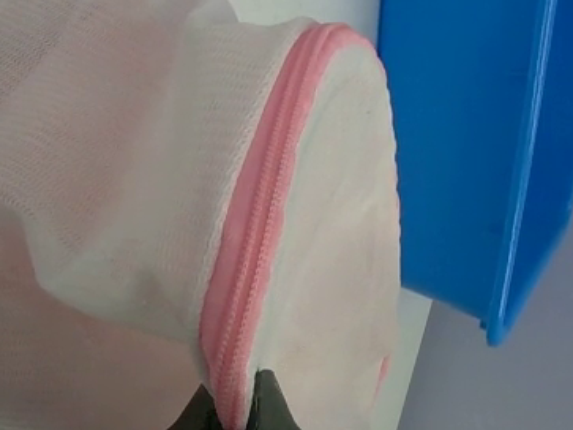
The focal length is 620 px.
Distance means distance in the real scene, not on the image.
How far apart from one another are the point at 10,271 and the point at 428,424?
0.71 metres

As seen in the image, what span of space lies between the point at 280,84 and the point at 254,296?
0.140 ft

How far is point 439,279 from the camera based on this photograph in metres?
0.48

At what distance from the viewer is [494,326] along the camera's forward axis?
0.45 metres

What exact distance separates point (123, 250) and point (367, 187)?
0.10 metres

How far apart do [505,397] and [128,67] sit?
714 millimetres

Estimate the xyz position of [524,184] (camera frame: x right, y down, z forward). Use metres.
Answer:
(0.162, -0.020, 0.422)

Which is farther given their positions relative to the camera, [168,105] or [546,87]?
[546,87]

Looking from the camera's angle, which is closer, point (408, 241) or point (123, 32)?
point (123, 32)

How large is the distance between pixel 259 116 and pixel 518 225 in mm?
357

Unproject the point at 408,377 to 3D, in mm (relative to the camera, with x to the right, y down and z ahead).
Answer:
(149, 199, 740)

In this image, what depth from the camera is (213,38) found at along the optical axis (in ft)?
0.45

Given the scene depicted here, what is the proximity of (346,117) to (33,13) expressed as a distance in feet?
0.29

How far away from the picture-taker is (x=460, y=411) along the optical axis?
2.481 ft

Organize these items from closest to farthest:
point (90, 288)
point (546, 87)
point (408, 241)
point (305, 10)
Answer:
point (90, 288) → point (305, 10) → point (408, 241) → point (546, 87)

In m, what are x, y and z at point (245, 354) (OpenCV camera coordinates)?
(-0.007, 0.024, 0.102)

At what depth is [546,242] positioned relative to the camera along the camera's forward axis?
0.70 metres

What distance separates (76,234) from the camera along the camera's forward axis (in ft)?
0.44

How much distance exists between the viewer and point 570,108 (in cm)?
72.5

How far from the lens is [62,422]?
0.498 ft

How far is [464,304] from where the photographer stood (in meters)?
0.47

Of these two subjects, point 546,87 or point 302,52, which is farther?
point 546,87

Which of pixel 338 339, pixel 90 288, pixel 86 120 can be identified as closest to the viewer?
pixel 90 288
